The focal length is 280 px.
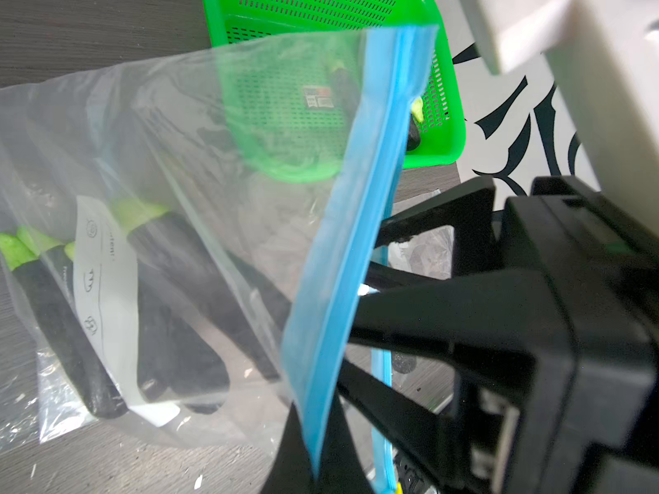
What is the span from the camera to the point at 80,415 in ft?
0.77

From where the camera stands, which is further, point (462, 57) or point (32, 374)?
point (462, 57)

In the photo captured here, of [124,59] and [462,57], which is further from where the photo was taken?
[462,57]

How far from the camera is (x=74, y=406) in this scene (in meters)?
0.23

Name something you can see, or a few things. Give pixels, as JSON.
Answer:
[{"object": "blue zipper strip", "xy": [349, 239]}, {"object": "clear zip-top bag", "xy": [164, 149]}]

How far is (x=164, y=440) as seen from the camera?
0.882 feet

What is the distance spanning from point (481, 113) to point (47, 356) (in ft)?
2.47

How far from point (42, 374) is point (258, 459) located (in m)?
0.23

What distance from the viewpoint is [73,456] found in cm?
23.0

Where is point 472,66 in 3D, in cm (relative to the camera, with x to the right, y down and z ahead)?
(29.3, -35.0, 58.2)

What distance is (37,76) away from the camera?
229 millimetres

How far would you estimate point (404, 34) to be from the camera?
71 mm

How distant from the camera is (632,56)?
6.1cm

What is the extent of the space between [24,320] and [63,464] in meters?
0.12

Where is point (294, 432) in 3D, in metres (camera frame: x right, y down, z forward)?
(-0.009, 0.044, 0.070)

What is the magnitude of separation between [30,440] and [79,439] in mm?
33

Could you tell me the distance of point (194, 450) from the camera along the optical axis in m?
0.28

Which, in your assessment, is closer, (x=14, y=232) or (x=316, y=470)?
(x=316, y=470)
